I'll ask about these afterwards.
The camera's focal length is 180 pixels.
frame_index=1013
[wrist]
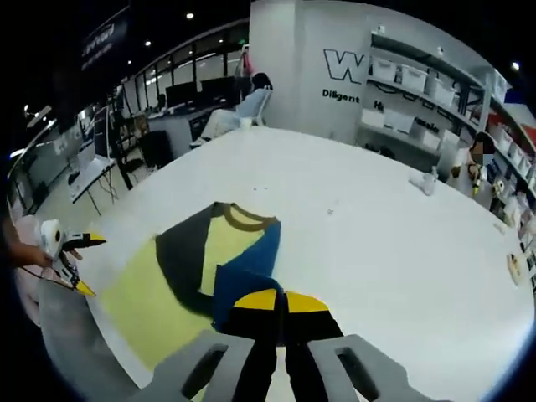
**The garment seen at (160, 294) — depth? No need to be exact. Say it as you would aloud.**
one foot

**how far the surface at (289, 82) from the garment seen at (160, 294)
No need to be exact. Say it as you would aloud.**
eight feet

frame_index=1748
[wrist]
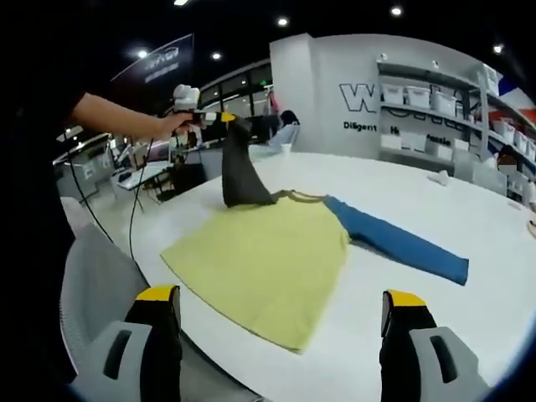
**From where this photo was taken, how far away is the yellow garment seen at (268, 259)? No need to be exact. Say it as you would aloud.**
one foot

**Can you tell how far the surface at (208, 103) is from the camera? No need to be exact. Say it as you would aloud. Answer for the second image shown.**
thirteen feet

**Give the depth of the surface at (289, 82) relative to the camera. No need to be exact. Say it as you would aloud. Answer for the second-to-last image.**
six feet

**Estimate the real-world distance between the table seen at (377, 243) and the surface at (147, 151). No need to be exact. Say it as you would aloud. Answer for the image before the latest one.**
ten feet

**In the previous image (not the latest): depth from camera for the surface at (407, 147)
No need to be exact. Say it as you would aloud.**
six feet

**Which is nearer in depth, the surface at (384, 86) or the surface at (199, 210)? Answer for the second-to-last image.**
the surface at (199, 210)

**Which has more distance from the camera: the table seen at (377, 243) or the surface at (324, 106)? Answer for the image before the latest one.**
the surface at (324, 106)

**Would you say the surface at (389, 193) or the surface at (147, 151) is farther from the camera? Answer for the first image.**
the surface at (147, 151)

